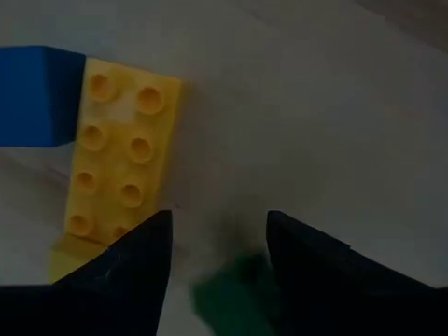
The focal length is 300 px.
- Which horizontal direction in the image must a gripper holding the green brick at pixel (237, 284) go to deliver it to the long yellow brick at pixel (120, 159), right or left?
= left
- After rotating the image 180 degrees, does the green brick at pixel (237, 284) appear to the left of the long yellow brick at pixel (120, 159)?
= yes
